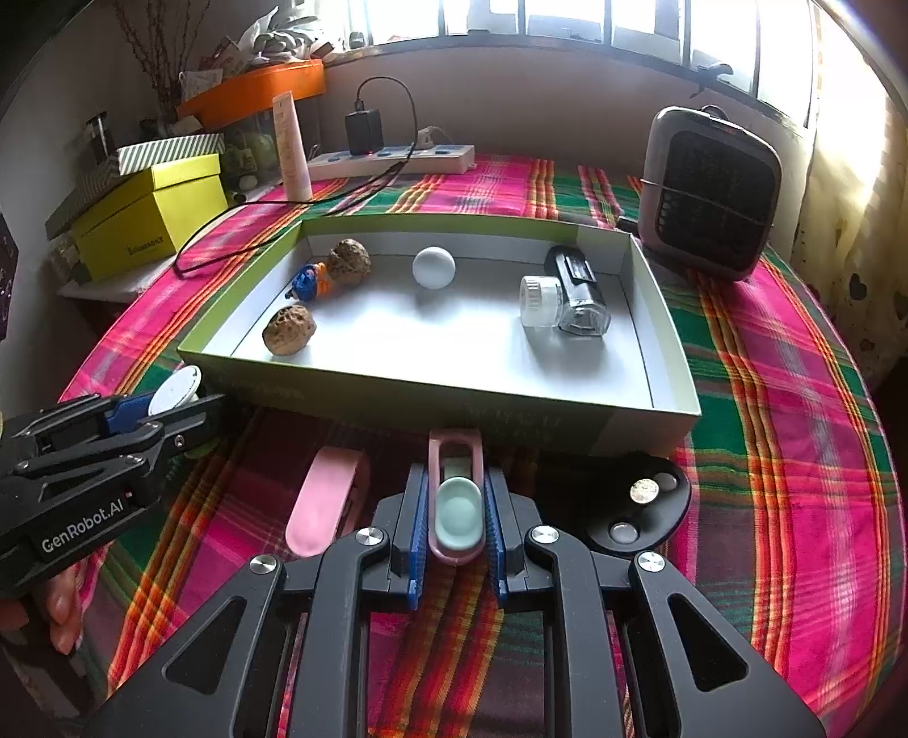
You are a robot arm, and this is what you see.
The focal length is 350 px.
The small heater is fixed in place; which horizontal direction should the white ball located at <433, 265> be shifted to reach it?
right
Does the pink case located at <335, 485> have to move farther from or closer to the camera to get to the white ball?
farther
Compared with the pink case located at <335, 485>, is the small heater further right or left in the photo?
right
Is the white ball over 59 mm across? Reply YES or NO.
NO
